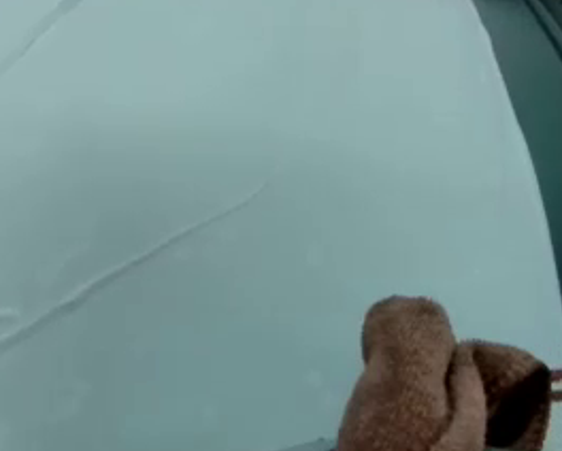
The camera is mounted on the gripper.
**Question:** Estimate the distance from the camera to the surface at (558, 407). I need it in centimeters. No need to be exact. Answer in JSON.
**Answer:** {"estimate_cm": 9}

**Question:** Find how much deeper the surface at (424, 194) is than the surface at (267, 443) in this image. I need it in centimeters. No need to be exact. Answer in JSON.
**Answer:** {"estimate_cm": 5}

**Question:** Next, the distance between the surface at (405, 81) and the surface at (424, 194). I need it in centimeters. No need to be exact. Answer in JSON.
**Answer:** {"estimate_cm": 10}

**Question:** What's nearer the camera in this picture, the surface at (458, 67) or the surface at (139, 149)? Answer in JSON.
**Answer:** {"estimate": "surface at (139, 149)"}

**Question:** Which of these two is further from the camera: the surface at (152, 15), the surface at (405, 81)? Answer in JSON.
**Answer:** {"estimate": "surface at (152, 15)"}

